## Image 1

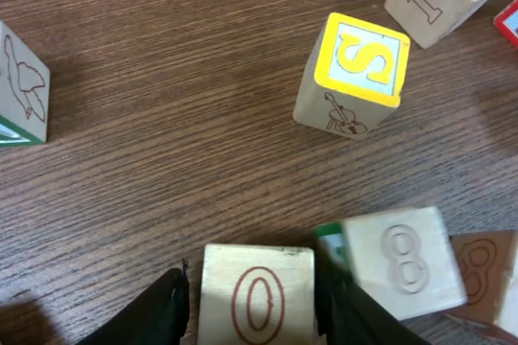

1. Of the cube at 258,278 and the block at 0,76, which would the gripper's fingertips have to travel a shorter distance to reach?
cube
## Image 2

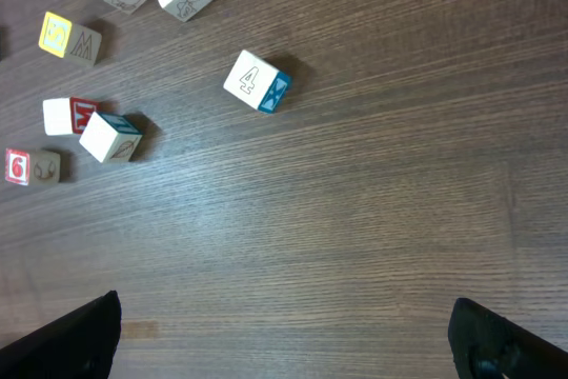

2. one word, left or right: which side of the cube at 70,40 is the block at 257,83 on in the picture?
right
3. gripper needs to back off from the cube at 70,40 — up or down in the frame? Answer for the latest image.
down
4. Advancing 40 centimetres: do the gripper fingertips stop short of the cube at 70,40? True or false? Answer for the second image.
false
